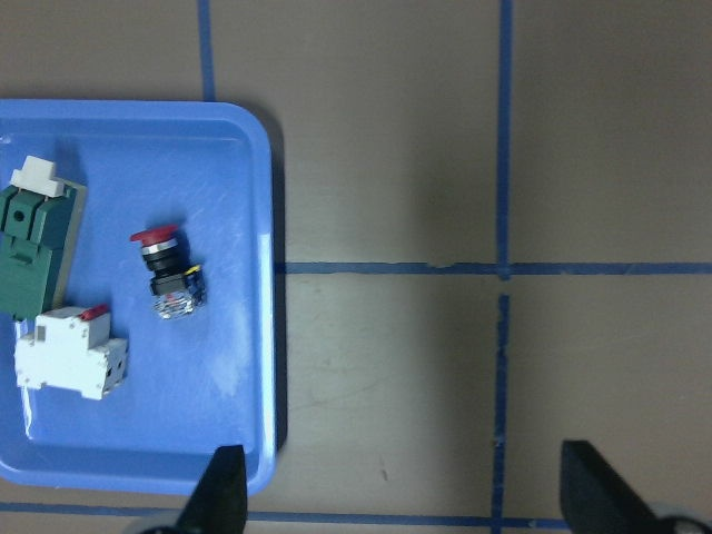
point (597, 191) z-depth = 408 mm.
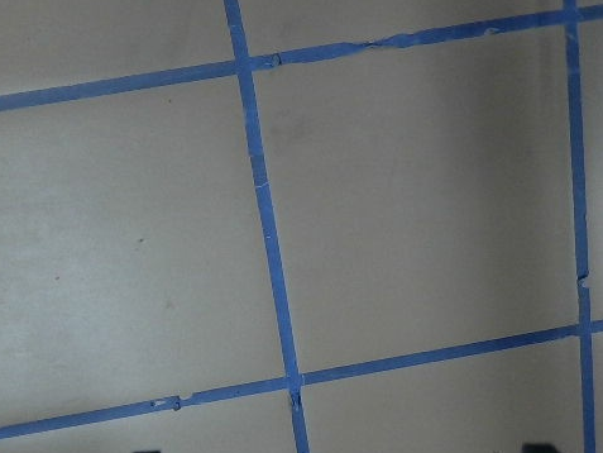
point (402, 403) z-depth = 469 mm.
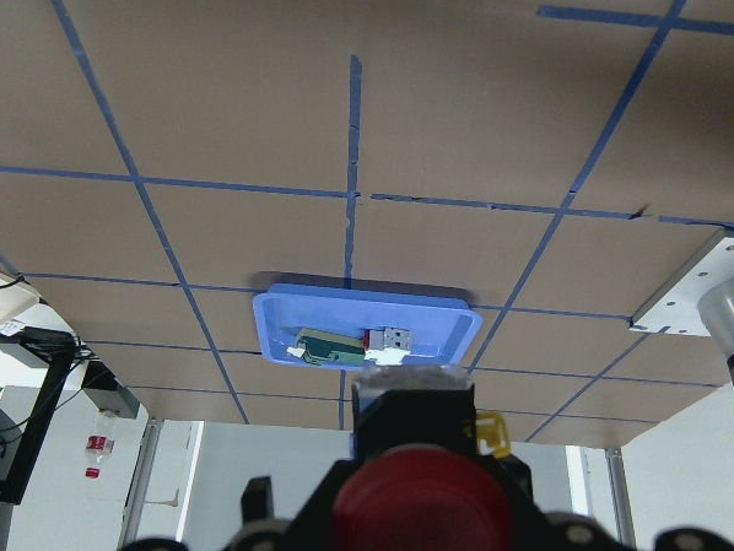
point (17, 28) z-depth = 470 mm.
